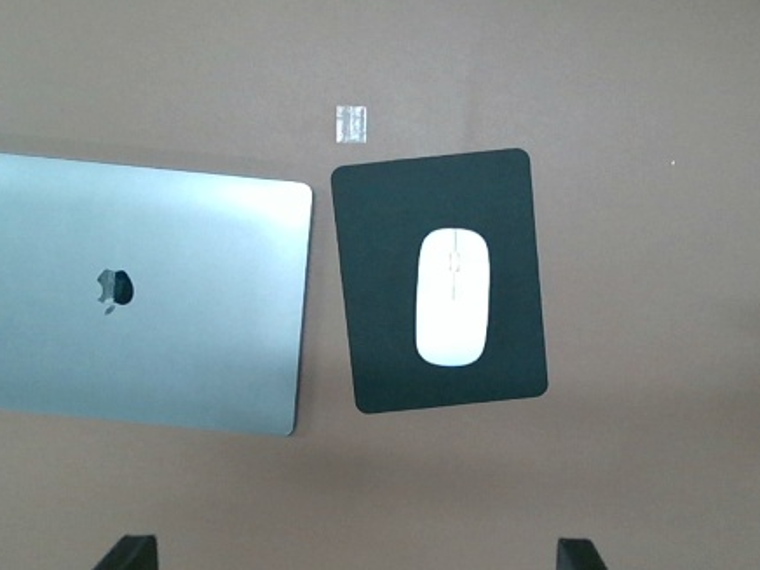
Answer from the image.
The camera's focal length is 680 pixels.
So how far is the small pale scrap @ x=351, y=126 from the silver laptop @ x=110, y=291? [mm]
The distance separating the small pale scrap @ x=351, y=126 and the silver laptop @ x=110, y=291 is roughly 239 millimeters.
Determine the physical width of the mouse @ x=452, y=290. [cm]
The estimated width of the mouse @ x=452, y=290 is 5.9 centimeters.
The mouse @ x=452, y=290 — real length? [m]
The actual length of the mouse @ x=452, y=290 is close to 0.115 meters.
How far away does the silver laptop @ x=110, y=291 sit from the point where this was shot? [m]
The z-distance from the camera to the silver laptop @ x=110, y=291 is 0.551 meters.
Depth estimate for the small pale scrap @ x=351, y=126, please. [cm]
Measured from the camera, the small pale scrap @ x=351, y=126 is 54.9 centimeters away.
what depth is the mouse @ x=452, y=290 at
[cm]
Along the camera's viewing axis, the mouse @ x=452, y=290 is 56.1 centimeters out.
